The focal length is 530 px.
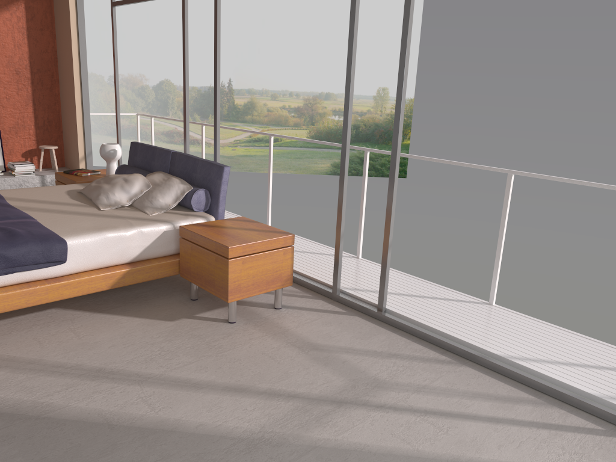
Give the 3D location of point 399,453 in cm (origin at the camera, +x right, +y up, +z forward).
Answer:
(41, -100, 241)

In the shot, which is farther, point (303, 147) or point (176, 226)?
point (303, 147)

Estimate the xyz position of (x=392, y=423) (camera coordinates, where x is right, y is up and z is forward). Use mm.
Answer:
(415, -947, 2619)

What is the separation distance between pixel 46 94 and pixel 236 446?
21.9ft

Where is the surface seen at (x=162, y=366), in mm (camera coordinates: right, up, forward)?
(-829, -771, 3044)

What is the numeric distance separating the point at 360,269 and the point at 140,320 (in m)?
1.90

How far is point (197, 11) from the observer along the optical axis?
22597 mm

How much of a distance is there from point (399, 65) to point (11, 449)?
9.64 feet

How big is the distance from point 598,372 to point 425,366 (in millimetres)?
980

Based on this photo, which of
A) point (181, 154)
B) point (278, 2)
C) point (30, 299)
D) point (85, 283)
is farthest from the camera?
point (278, 2)

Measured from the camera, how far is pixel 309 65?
23.4 metres

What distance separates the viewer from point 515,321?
3.70 metres

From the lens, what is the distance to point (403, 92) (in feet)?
11.2

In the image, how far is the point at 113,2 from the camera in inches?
245

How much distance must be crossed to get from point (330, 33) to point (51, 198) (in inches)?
812

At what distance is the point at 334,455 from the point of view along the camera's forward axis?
7.78 ft

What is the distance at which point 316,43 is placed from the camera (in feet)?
76.0

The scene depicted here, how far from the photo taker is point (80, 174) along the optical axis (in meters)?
5.54

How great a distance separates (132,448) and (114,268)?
5.21 ft

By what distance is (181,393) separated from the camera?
2788 mm

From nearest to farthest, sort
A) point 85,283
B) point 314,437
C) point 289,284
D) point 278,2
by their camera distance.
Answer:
point 314,437 → point 85,283 → point 289,284 → point 278,2

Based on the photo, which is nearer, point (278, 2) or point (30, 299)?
point (30, 299)

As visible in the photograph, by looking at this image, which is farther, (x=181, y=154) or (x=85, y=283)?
(x=181, y=154)
